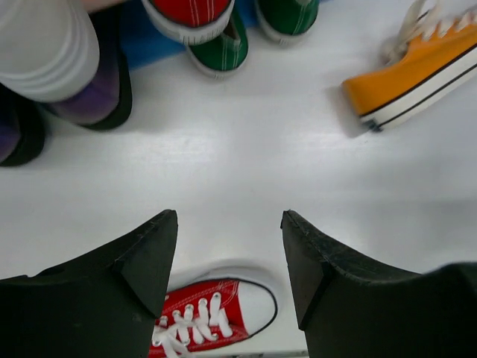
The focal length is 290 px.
Input: To approach the green shoe @ (285,20) from its side facing toward the gripper, should you come in from the right or left, in the camera's view?
[A] right [B] left
Output: [B] left
Input: Looking at this photo, which side of the orange shoe @ (431,57) holds the green shoe @ (285,20), left or right?
[A] left [B] right
Output: [A] left
Input: If a spotlight sweeping sideways lit the orange shoe @ (431,57) first and then the red shoe @ (189,22), which way was it moving, left or right?
[A] right [B] left
Output: [B] left
